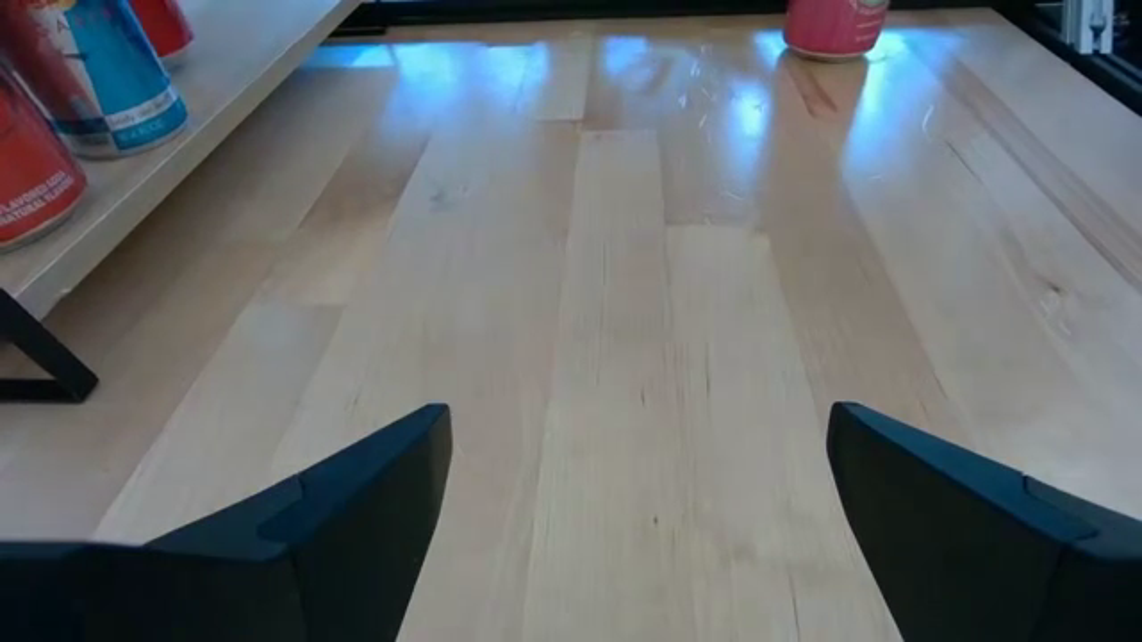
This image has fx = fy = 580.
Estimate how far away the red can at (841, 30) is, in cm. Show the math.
Physical size ≈ 6.1 cm
Edge pixels: (786, 30), (880, 30)
Apparent size = 880 - 786 = 94 px
Distance from the camera = focal length · physical size / apparent size = 580 · 6.1 / 94 = 37.6 cm
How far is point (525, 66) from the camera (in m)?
0.428
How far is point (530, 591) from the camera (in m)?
0.163
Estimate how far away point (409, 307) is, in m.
0.248
